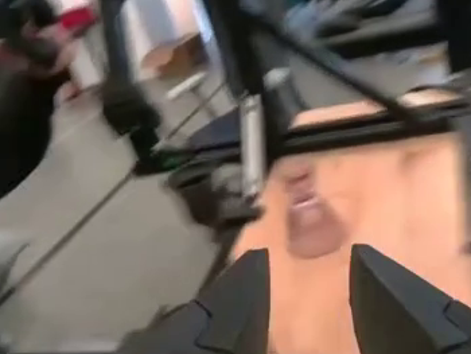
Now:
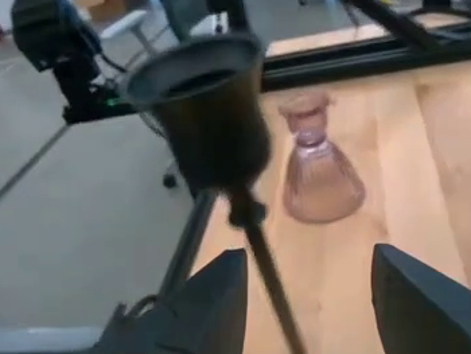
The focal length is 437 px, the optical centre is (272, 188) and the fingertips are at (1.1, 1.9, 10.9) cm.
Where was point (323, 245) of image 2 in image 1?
[309, 274]
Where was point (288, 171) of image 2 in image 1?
[288, 219]
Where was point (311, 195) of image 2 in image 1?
[304, 237]
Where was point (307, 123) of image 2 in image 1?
[297, 185]
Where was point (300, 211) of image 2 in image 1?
[296, 249]
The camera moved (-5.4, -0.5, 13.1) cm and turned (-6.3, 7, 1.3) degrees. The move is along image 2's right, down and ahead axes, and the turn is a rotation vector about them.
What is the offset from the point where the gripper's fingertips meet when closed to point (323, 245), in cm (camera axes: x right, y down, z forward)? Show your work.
Same point in image 1: (309, 274)
Lens distortion: small
Corrected for the turn = (309, 274) rotated by (6.3, -7, -1.3) degrees = (257, 224)
Parallax in x = 257 - 323 = -66 px
Pixels from centre = 257 - 272 = -15 px
Depth = (focal length × move right - pixels from centre × move ahead) / parallax = (437 × (-5.4) - (-15) × 13.1) / (-66) = (-2359.8 - (-196.5)) / (-66) = -2163.3 / (-66) = 32.8 cm
Right of the camera = (x - centre x) × depth / focal length = (323 - 272) × 32.8 / 437 = 3.8 cm
Down from the camera = (y - centre y) × depth / focal length = (245 - 188) × 32.8 / 437 = 4.3 cm
From the fingertips = (right, down, depth) - fingertips = (3.8, 4.3, 32.8) - (1.1, 1.9, 10.9) = (2.7, 2.4, 21.9) cm
Between the fingers? no
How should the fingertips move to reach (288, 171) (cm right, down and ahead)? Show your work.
Same point in image 1: (288, 219)
Lens distortion: small
Corrected for the turn = (288, 219) rotated by (6.3, -7, -1.3) degrees = (235, 171)
Parallax in x = 235 - 288 = -53 px
Pixels from centre = 235 - 272 = -37 px
Depth = (focal length × move right - pixels from centre × move ahead) / parallax = (437 × (-5.4) - (-37) × 13.1) / (-53) = (-2359.8 - (-484.7)) / (-53) = -1875.1 / (-53) = 35.4 cm
Right of the camera = (x - centre x) × depth / focal length = (288 - 272) × 35.4 / 437 = 1.3 cm
Down from the camera = (y - centre y) × depth / focal length = (171 - 188) × 35.4 / 437 = -1.4 cm
From the fingertips = (right, down, depth) - fingertips = (1.3, -1.4, 35.4) - (1.1, 1.9, 10.9) = (0.2, -3.3, 24.5) cm
Between the fingers? no
